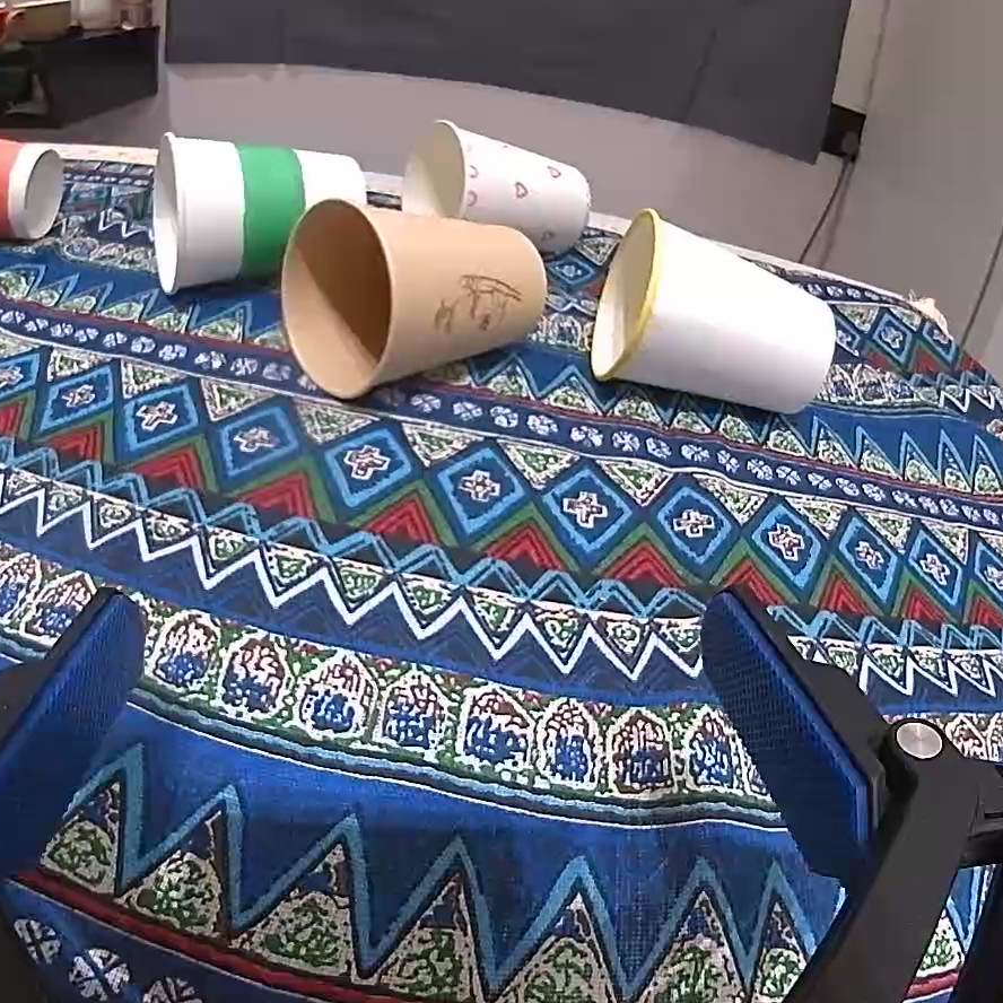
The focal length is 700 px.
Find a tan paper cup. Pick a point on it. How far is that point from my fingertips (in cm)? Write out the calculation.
Where the fingertips would meet: pixel (418, 590), depth ≈ 12.9 cm
Tan paper cup: pixel (406, 323), depth ≈ 22.2 cm
Forward = object depth − fingertip depth = 22.2 − 12.9 = 9.3 cm
Right of the fingertips ≈ -0.3 cm
Down from the fingertips ≈ -6.1 cm
Distance = √(forward² + right² + down²) = √(9.3² + (-0.3)² + (-6.1)²) = 11.1 cm
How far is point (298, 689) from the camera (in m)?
0.150
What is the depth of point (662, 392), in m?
0.284
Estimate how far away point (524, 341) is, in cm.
30.6
